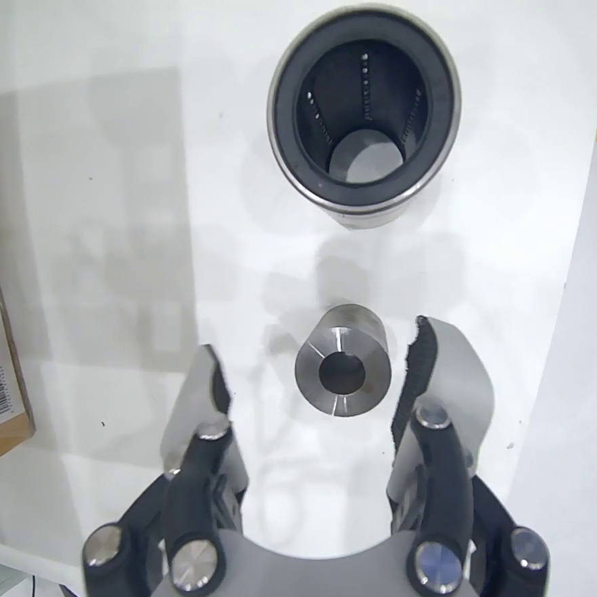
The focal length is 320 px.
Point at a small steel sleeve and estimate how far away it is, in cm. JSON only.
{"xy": [342, 368], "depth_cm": 12.6}
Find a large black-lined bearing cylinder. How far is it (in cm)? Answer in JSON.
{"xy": [364, 128], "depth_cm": 14.1}
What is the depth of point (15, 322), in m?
0.202
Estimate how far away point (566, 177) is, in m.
0.132
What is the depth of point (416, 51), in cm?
7.5
